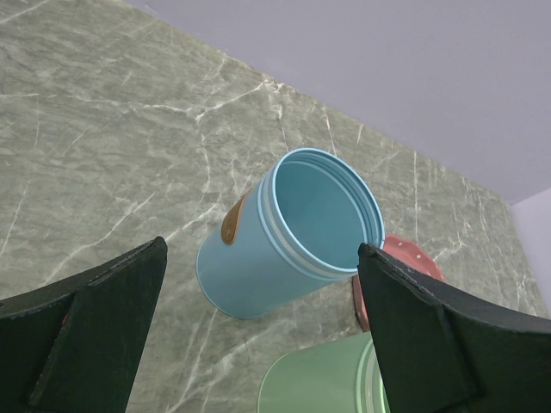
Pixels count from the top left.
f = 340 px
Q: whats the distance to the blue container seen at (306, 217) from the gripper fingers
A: Around 192 millimetres, I'd say.
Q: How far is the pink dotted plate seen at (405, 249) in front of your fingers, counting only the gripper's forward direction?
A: About 198 millimetres, forward only.
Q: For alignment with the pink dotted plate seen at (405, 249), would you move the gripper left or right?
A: Pretty sure it's right.
